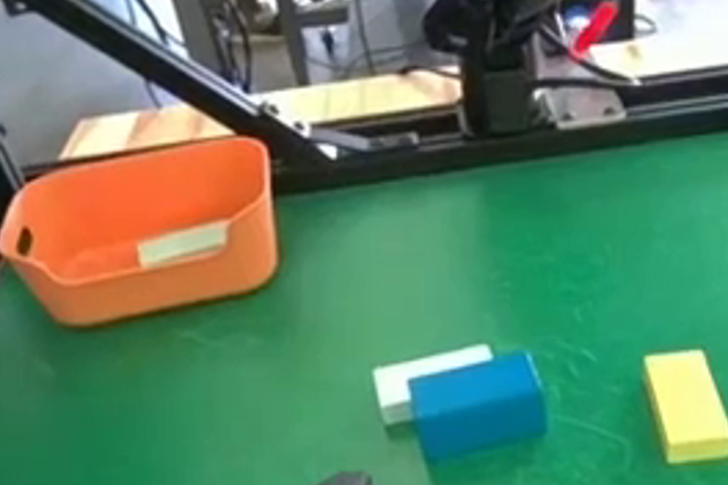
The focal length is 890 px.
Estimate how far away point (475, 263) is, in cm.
54.6
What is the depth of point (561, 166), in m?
0.625
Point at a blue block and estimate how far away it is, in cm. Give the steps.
Location: (478, 400)
Opposite edges: (414, 422), (539, 390)
Size in the image = sqrt((539 - 414)^2 + (422 - 390)^2) = 129 px
Physical size: about 6.0 cm
Distance = focal length * physical size / size in the image = 890 * 6.0 / 129 = 41.4 cm
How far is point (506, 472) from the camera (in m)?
0.415
